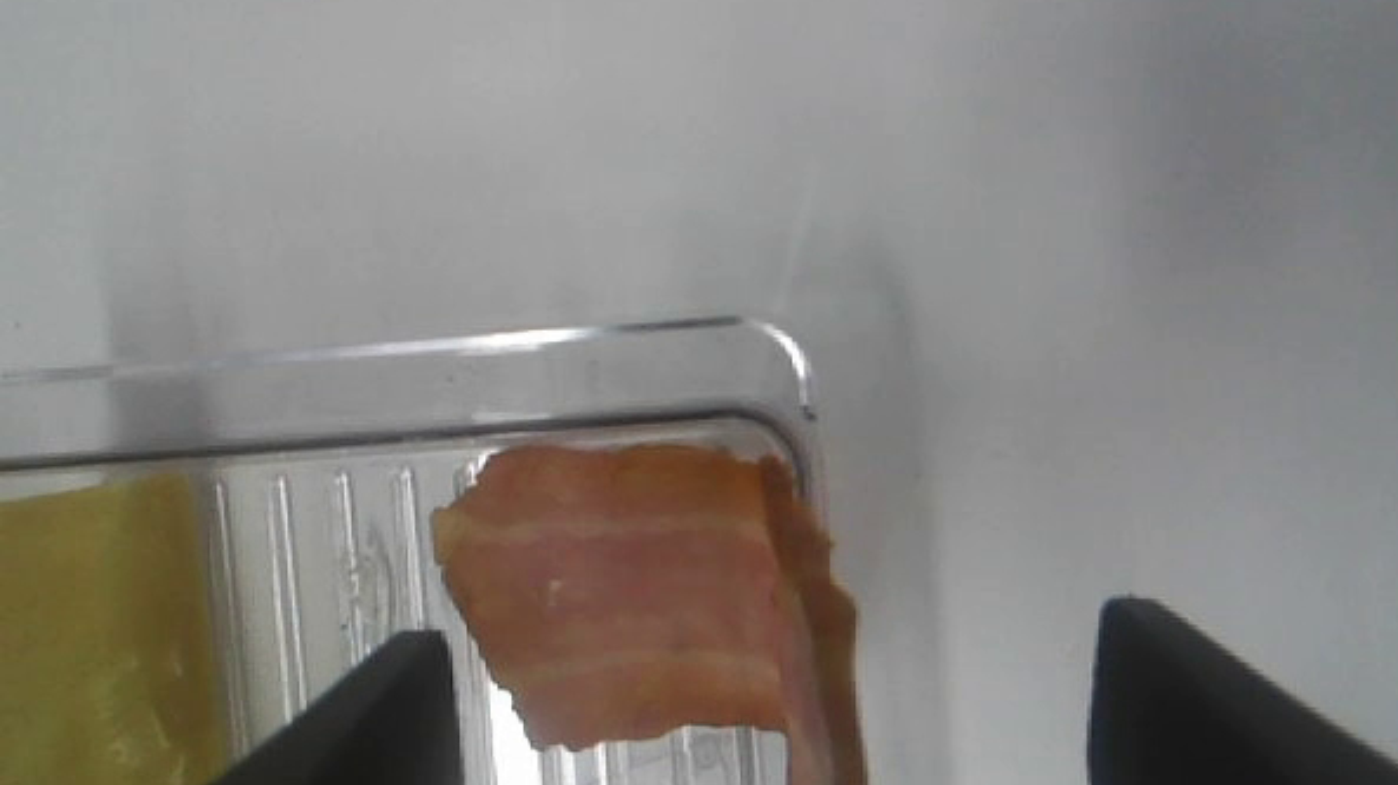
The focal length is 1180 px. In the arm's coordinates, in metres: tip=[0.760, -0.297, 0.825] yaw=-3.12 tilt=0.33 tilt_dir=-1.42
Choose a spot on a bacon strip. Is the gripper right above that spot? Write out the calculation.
Bacon strip: pixel (642, 590)
Going straight down, the gripper lands at: (763, 580)
Gap right in the image ≈ -0.019 m
Gap up in the image ≈ -0.002 m
Image right, in the arm's axes = (cos(yaw), sin(yaw)) = (cos(-3.12), sin(-3.12)) = (-1.000, -0.022)
Image up, in the arm's axes = (-sin(yaw), cos(yaw)) = (0.022, -1.000)
Move = gap right × image right + gap up × image up = -0.019 × (-1.000, -0.022) + (-0.002) × (0.022, -1.000) = (0.019, 0.002) m
Goal = tip + move = (0.760, -0.297) + (0.019, 0.002) = (0.779, -0.295) m
Distance to move = √(0.019² + 0.002²) = 0.019 m
Lined up (within 0.02 m)? 0.019 < 0.02, so yes
